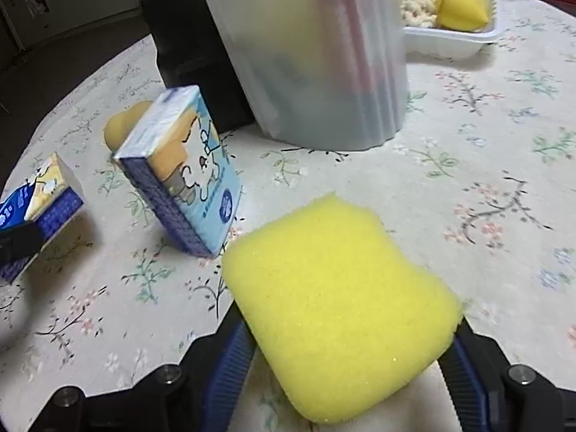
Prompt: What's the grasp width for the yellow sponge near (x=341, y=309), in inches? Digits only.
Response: 1.9

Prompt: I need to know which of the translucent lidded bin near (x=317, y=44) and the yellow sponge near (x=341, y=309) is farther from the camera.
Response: translucent lidded bin

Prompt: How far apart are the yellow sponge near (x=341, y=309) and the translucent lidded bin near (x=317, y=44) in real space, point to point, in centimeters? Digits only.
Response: 14.1

